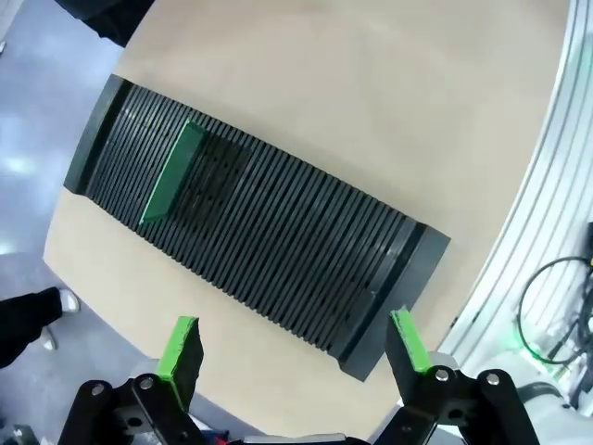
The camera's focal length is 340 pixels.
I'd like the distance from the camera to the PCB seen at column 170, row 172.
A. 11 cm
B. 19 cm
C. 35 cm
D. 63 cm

C.

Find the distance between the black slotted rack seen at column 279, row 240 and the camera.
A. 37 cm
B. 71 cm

A.

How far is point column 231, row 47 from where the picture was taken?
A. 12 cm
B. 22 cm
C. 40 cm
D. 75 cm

C.

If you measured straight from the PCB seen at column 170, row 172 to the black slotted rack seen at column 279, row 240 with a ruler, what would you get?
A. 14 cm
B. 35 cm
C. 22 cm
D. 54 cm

A.

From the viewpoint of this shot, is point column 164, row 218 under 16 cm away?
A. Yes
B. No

B.

